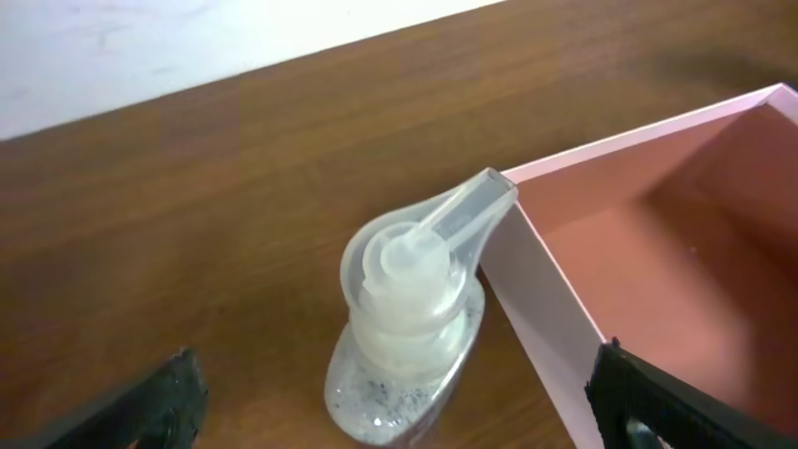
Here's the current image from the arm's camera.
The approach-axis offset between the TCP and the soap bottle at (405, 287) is 24 millimeters.
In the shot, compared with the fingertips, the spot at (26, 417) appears lower.
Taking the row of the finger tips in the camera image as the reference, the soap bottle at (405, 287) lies above it.
